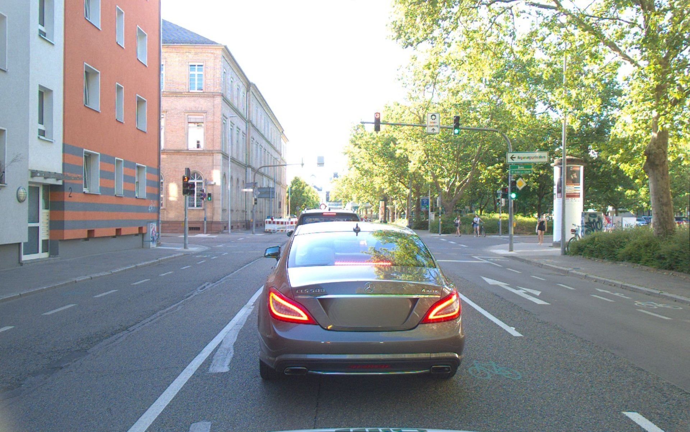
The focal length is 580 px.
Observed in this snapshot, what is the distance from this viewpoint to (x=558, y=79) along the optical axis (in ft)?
71.2

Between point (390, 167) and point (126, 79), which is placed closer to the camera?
point (126, 79)

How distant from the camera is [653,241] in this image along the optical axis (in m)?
16.9

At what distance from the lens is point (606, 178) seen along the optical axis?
50869 millimetres

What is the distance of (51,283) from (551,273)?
1342 cm

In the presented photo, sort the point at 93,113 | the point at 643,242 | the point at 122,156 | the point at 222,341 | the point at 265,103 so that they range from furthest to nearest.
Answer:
the point at 265,103
the point at 122,156
the point at 93,113
the point at 643,242
the point at 222,341

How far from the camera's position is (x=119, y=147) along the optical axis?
22.3m

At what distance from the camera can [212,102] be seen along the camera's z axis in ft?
145

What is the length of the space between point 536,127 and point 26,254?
1630 inches

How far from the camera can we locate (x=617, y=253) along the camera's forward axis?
746 inches

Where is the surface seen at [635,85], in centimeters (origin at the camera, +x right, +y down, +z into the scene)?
(816, -344, 1659)

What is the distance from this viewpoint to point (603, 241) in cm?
1985

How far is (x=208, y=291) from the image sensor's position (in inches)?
468

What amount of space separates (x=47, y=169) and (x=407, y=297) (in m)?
15.5

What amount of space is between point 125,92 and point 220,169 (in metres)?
21.3

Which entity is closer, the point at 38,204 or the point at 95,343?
the point at 95,343

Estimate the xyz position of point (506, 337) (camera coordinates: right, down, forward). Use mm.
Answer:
(1987, 1521, 7391)

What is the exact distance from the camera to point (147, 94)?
83.7 feet

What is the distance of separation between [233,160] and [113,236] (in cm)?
2753

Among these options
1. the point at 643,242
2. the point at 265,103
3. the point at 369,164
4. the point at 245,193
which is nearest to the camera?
the point at 643,242

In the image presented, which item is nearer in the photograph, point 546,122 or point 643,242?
point 643,242

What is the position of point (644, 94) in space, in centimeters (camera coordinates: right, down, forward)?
(843, -323, 1663)

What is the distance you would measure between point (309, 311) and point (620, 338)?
16.1 ft
